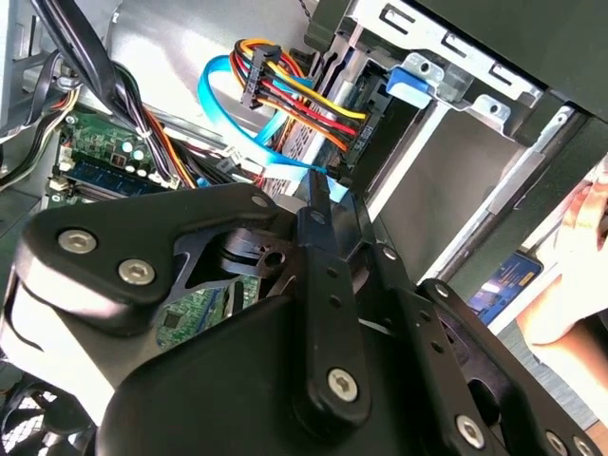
Between the spot at pixel (392, 127) and the spot at pixel (52, 221), the one that lies farther from the camera is the spot at pixel (392, 127).
Straight-line distance, the spot at pixel (389, 289) to the spot at pixel (308, 120): 7.8 centimetres.
Looking through the camera, the spot at pixel (23, 316) is about 7.1 centimetres away.
From the viewpoint of this photo, the spot at pixel (462, 430) is 6.5 centimetres away.
Looking through the camera, the spot at pixel (308, 120) is about 15.0 centimetres away.
